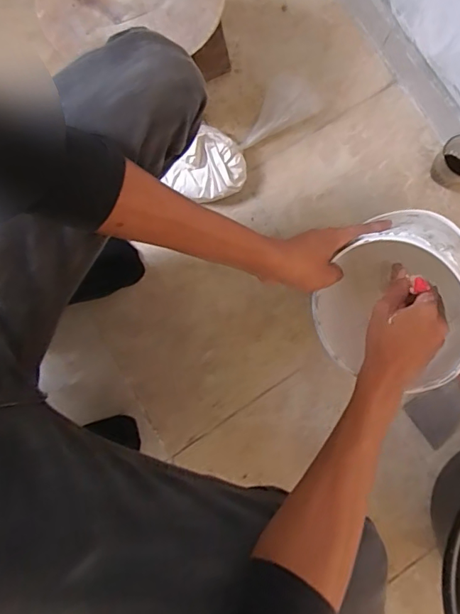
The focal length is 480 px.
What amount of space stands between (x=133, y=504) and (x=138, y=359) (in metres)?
0.28

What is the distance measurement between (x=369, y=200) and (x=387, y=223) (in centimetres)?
19.1

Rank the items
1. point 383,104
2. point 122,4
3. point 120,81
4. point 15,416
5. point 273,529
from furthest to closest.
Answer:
point 383,104 → point 122,4 → point 15,416 → point 273,529 → point 120,81

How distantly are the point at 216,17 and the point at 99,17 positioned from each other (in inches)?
6.13

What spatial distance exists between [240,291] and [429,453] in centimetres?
35.2

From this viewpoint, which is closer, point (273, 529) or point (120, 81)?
point (120, 81)

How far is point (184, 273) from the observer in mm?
738

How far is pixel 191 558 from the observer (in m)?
0.47

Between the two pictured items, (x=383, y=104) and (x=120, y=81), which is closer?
(x=120, y=81)

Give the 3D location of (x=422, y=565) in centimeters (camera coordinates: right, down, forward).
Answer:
(26.9, 33.6, 71.5)

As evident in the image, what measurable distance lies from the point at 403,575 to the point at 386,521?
68mm

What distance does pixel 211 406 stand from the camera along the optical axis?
2.449ft

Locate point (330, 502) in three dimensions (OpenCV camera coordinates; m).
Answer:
(0.088, 0.153, 0.435)

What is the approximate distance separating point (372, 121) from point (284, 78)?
0.520ft

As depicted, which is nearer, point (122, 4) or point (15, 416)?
point (15, 416)

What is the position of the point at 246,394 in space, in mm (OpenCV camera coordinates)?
(31, 114, 741)

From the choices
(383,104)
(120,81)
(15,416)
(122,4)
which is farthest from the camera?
(383,104)

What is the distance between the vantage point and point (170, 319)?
74.5cm

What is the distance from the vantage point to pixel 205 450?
29.46 inches

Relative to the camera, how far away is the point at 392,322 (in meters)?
0.49

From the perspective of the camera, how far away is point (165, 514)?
497 mm

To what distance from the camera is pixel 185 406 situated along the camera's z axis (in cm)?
75.0

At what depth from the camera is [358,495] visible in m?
0.45
